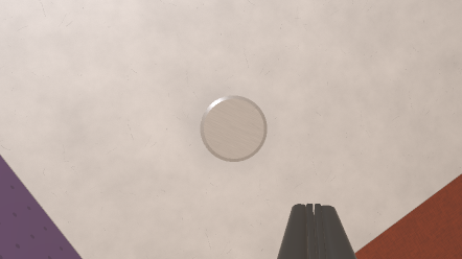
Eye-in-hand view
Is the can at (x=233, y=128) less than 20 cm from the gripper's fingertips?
No

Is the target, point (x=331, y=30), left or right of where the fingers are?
right

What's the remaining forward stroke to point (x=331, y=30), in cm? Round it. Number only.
44

